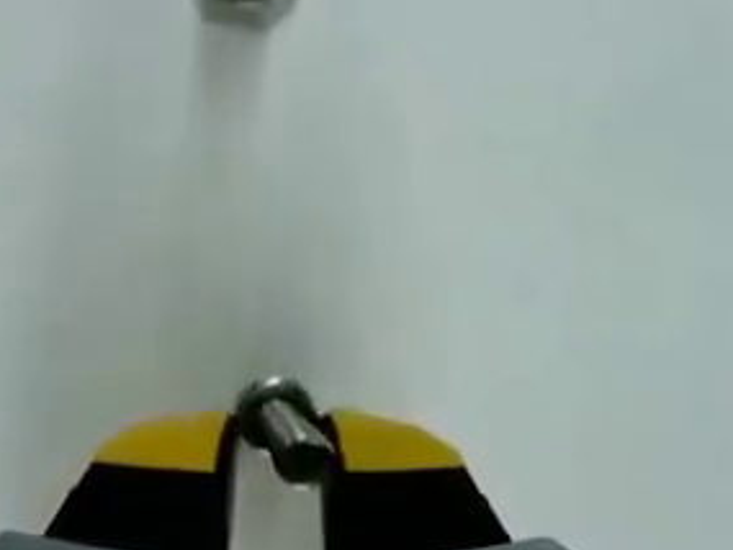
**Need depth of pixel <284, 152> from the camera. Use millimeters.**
Maybe 146 millimeters.

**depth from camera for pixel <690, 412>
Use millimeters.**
Its depth is about 172 millimeters.

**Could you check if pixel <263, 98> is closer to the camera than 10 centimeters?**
no

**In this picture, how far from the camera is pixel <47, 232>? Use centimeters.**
Pixel <47, 232> sits about 13 centimeters away.

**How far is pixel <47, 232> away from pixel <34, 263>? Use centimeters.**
I'd say 1 centimeter.

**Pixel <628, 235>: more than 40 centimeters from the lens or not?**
no

